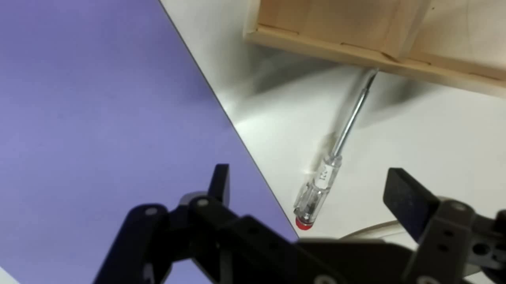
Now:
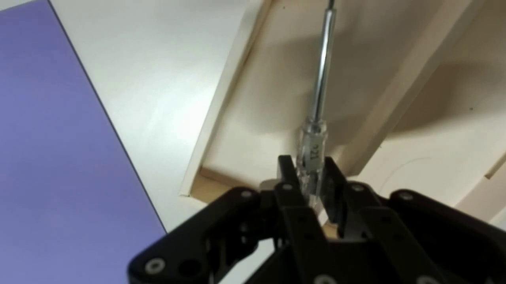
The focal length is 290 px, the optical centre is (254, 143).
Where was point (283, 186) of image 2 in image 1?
on the gripper
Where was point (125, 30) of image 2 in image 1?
out of view
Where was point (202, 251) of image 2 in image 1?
on the gripper
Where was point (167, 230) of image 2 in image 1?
[234, 121]
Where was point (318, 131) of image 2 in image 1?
moved
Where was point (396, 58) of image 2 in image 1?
out of view
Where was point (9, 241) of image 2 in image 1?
[66, 178]
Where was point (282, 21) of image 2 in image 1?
out of view
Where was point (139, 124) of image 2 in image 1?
out of view
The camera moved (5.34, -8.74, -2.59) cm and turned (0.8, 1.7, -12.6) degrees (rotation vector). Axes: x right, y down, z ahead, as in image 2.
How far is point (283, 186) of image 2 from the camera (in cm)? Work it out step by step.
In image 1: it moves with the camera, so can't triangulate
Depth ≈ 12.7 cm
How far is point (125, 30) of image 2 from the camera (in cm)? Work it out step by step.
In image 1: out of view, so can't triangulate
Depth ≈ 16.9 cm
